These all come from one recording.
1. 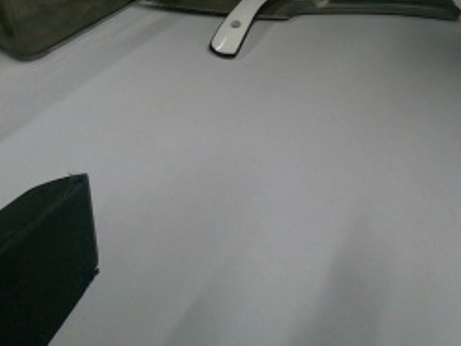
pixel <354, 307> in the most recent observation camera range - 141 mm
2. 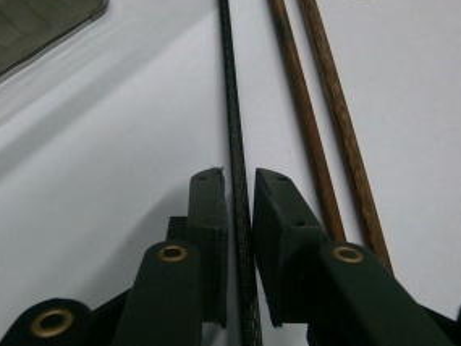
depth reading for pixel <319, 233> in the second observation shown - 73 mm
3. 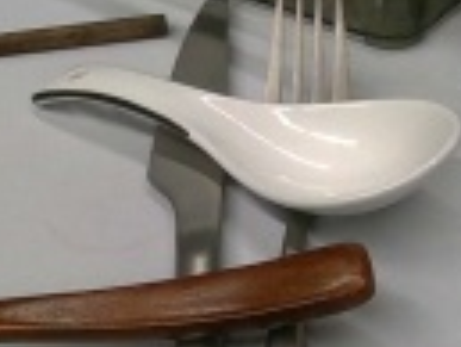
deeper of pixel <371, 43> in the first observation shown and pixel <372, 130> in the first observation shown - pixel <371, 43> in the first observation shown
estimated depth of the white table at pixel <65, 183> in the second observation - 113 mm
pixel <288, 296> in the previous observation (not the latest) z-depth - 76 mm
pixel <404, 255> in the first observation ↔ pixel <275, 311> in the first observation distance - 58 mm
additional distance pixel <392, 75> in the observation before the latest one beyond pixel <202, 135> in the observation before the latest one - 30 mm
